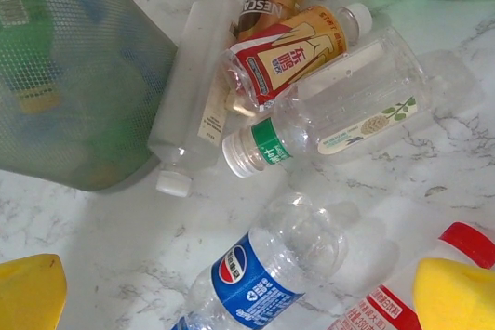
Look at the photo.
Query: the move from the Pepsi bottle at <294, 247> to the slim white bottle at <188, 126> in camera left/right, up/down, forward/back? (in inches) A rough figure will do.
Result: 3 to the left / 3 up / 4 forward
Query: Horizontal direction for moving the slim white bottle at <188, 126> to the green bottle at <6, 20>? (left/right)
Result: left
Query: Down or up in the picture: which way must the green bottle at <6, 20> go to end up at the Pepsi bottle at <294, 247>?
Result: down
